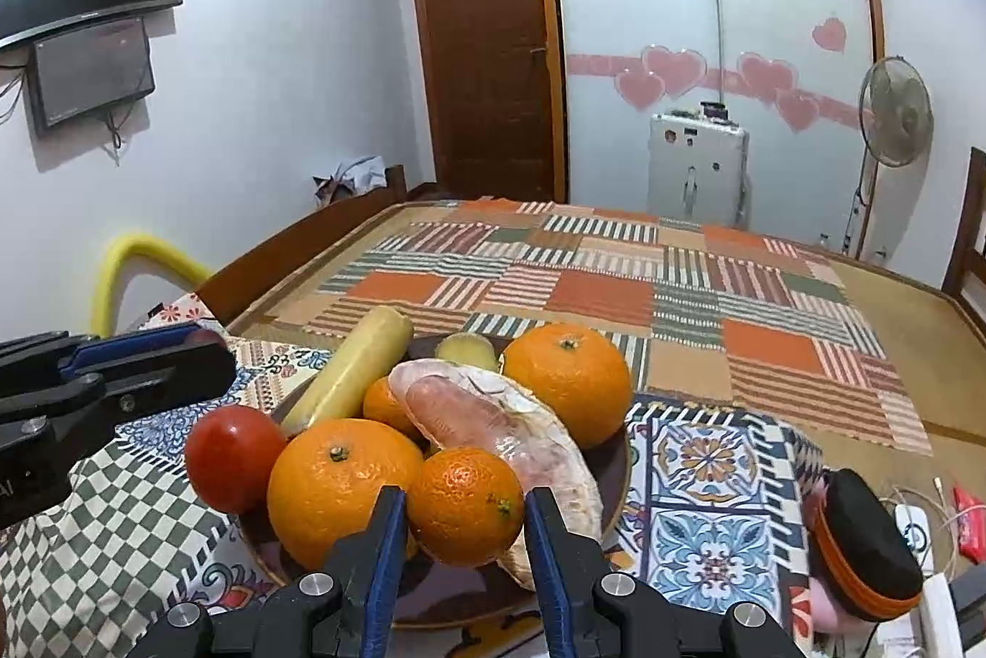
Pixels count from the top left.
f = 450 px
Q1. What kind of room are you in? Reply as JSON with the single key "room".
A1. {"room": "bedroom"}

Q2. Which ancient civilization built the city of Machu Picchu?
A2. Machu Picchu was built by the Inca civilization.

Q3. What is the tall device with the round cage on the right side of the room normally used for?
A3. It is a fan, used to move air and keep people cool.

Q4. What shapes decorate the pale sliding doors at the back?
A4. The doors are decorated with pink hearts.

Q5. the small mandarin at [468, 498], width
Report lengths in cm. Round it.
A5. Approximately 3 cm.

